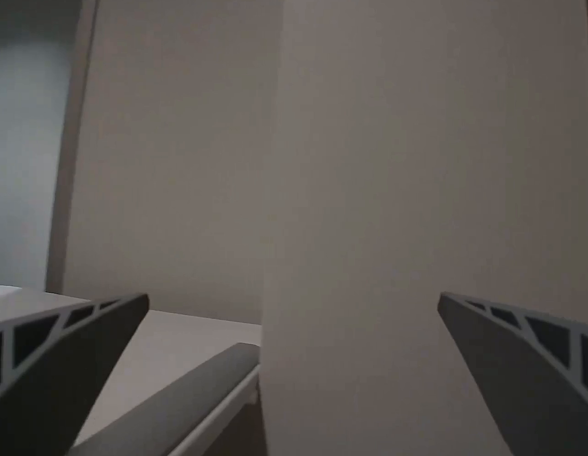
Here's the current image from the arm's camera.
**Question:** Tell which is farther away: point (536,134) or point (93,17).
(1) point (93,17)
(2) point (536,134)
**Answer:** (1)

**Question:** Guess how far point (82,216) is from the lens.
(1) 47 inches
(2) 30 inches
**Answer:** (2)

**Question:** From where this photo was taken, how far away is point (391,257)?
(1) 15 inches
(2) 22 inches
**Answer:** (1)

